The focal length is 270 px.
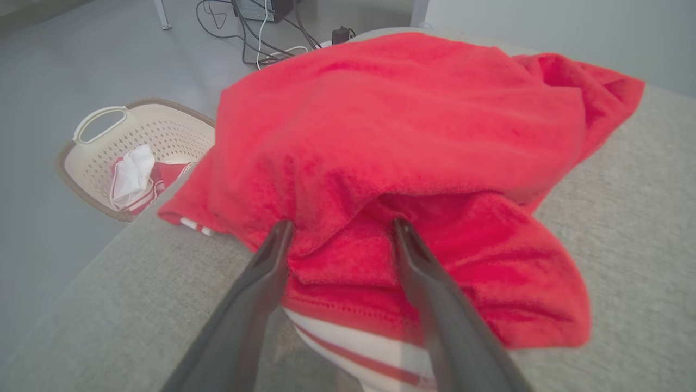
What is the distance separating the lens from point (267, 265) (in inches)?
3.09

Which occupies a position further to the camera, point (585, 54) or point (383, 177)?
point (585, 54)

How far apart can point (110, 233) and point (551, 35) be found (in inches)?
37.24

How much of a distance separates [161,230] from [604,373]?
0.697 feet

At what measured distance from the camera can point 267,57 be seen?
1.03 metres

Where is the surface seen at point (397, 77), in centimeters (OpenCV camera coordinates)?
(2.9, -6.3, 15.0)

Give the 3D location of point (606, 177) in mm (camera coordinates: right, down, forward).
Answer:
(150, -8, 149)

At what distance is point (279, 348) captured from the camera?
0.11 meters

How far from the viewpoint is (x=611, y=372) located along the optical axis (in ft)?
0.31

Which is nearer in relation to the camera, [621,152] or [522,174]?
[522,174]

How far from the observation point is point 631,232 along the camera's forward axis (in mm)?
128

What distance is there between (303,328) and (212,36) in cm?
137.4

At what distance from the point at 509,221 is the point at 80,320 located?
0.20 meters

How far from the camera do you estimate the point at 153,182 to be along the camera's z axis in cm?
55.3

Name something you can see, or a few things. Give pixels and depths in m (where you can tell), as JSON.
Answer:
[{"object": "garment", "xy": [413, 141]}, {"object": "cream laundry basket", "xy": [81, 163], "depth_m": 0.515}]

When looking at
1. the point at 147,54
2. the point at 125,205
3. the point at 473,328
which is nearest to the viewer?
the point at 473,328

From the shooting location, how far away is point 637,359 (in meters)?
0.10

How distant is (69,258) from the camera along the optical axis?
0.54 meters
